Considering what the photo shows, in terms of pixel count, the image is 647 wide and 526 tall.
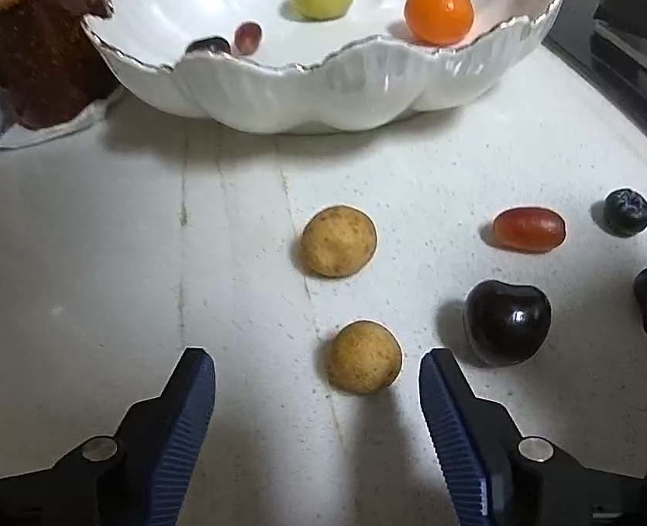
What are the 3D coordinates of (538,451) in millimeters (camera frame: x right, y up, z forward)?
(38, -34, 74)

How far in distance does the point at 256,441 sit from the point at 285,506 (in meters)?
0.024

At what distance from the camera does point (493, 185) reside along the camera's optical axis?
20.6 cm

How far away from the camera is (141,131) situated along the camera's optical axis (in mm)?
264

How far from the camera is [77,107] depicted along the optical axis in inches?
10.96

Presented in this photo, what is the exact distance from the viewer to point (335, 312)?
172mm

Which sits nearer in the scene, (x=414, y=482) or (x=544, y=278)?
(x=414, y=482)

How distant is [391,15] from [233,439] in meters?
0.310

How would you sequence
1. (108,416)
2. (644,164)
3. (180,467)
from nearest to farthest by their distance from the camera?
(180,467) → (108,416) → (644,164)

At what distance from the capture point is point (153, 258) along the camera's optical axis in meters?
0.197

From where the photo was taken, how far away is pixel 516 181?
20.6 cm

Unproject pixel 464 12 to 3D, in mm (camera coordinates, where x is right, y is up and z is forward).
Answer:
(89, 156, 260)

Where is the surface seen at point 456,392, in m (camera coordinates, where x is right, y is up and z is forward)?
(0.028, -0.027, 0.095)

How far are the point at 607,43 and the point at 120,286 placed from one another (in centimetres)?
36.4

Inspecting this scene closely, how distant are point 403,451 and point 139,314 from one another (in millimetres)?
112

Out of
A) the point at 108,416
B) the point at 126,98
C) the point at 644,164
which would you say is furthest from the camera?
the point at 126,98

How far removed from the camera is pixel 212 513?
5.03 inches

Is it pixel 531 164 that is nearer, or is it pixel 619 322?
pixel 619 322

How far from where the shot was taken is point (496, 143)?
0.225 meters

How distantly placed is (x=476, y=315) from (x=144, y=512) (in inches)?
4.34

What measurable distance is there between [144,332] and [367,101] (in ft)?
0.414

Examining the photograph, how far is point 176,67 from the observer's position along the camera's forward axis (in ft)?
0.555

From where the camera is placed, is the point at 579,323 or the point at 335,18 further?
the point at 335,18
